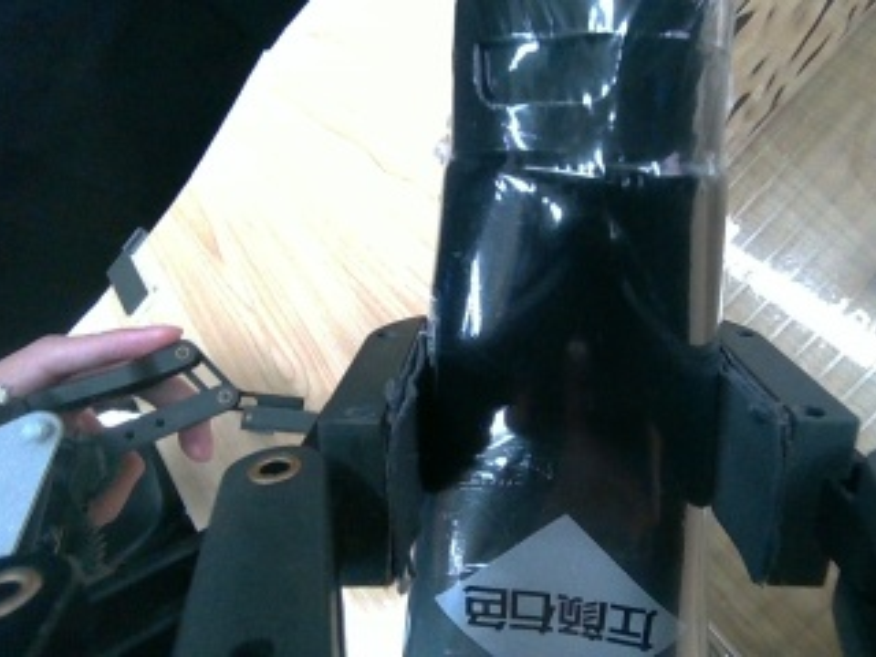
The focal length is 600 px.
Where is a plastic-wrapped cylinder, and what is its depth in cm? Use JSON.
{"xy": [576, 313], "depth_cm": 7.5}
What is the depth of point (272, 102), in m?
0.360
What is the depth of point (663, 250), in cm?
7.4
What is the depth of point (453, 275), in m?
0.080
